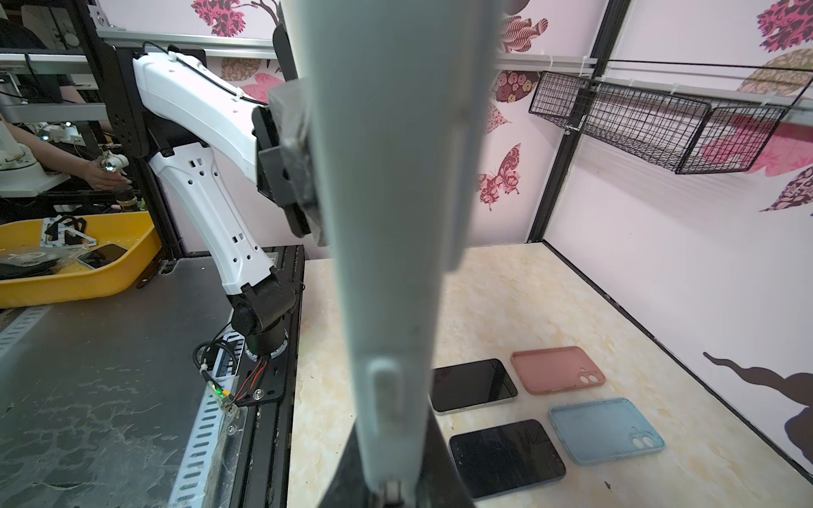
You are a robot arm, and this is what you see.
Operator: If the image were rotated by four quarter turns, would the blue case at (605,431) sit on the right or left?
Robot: right
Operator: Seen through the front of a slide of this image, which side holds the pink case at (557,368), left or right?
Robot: right
